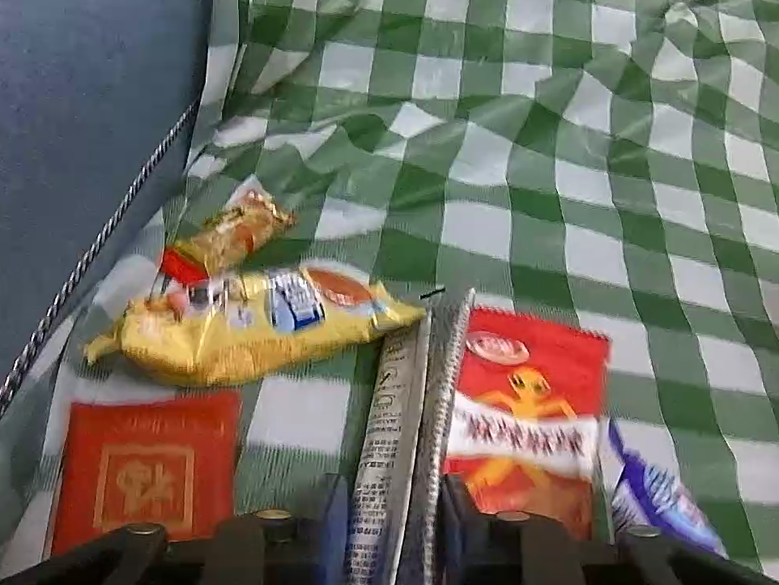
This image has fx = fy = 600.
Please compare the silver snack packet seen at column 405, row 449 and the small orange bar and say which is nearer to the camera.
The silver snack packet
How wide is the yellow biscuit packet seen at column 251, row 333, for grasping purposes?
3.6 centimeters
What is the distance between the green-and-white checked cloth seen at column 655, row 143 and the red square packet seen at column 146, row 466, measured point to point?
33.3 centimeters
Compare the depth of the red snack bag and the green-and-white checked cloth; which is closer to the camera?
The red snack bag
